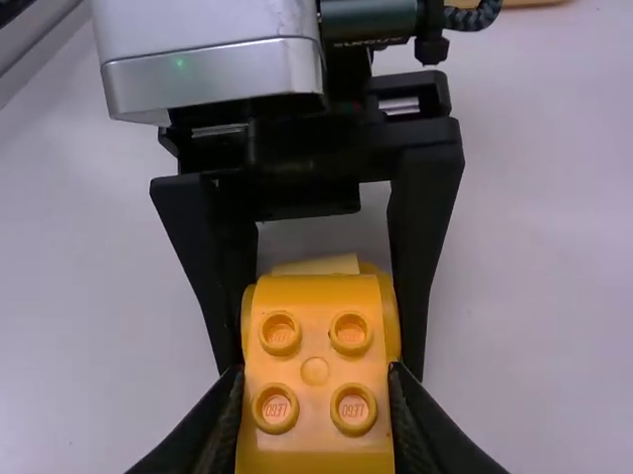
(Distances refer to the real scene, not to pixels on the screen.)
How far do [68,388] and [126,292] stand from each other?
1.84 inches

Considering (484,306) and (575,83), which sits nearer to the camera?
(484,306)

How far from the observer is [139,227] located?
213 millimetres

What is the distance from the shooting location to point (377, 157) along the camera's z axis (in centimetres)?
12.2

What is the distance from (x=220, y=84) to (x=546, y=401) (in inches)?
5.91

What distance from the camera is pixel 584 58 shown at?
0.29m

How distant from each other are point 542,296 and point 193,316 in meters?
0.15

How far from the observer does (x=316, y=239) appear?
0.20 meters

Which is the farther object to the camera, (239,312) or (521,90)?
(521,90)

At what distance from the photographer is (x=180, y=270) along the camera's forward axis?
19.2 centimetres

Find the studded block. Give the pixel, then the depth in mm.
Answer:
(316, 374), 87 mm

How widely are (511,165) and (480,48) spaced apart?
14.2 cm

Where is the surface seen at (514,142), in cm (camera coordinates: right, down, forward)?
(11.8, -5.6, 23.5)

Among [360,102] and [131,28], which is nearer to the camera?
[131,28]

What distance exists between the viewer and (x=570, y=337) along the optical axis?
15.5 centimetres

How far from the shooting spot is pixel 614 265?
0.17 m

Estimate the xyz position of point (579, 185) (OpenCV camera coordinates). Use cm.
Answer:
(13.9, -2.7, 20.8)

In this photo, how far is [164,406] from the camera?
151 mm
